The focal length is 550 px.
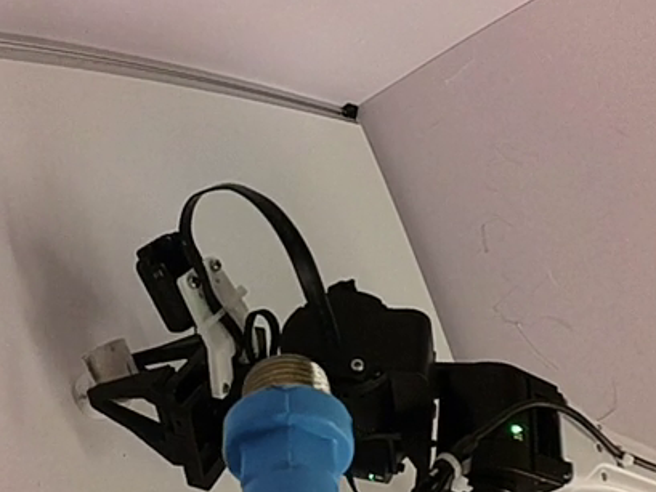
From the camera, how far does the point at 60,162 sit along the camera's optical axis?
1.434 ft

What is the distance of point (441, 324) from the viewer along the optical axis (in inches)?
34.04

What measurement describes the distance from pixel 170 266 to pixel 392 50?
63.3 centimetres

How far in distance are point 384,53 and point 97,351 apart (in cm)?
63.5

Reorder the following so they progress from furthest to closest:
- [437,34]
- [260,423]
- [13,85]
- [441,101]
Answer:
[441,101] → [437,34] → [13,85] → [260,423]

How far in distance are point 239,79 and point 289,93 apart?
0.105 metres

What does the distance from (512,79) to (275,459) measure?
0.819m

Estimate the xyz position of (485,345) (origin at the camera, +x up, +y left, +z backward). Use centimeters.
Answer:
(-15.5, -24.9, -83.1)

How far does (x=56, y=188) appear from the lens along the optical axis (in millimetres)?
425

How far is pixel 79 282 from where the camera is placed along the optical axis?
40.8 cm

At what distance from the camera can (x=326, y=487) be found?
92mm

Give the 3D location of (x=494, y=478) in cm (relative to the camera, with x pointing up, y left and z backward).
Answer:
(-11.8, -8.7, -25.5)

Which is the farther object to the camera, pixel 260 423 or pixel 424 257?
pixel 424 257

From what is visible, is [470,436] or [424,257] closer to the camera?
[470,436]

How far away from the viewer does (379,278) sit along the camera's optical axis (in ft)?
2.493

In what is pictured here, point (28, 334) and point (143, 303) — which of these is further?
point (143, 303)

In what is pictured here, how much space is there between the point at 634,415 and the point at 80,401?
0.730 metres

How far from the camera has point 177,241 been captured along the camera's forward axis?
0.956 feet

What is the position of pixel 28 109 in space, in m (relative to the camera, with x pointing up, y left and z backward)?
(0.127, 0.267, -0.431)

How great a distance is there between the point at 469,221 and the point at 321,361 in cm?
65.8

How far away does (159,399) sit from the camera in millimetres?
303

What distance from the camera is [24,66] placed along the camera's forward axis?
17.43 inches

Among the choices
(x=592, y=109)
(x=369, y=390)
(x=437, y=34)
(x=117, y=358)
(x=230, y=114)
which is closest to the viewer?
(x=369, y=390)
